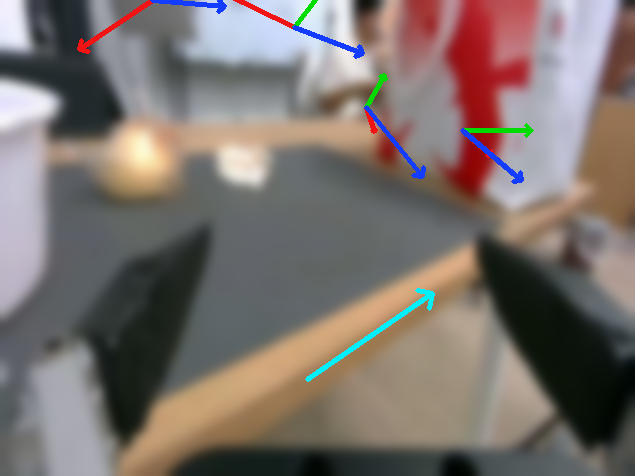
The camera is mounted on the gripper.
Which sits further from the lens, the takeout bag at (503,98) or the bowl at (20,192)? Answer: The takeout bag.
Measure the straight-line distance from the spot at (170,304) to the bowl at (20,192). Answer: 0.157 metres.
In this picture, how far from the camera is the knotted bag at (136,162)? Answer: 0.319 metres.
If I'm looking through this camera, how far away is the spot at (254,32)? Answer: 2.904 metres.
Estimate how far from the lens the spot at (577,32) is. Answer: 0.429 metres.
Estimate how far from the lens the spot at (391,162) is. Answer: 0.608 metres.
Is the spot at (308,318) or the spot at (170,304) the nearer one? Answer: The spot at (170,304).
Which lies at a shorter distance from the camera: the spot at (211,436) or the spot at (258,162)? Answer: The spot at (211,436).
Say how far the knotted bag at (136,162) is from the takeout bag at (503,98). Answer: 0.442 metres.
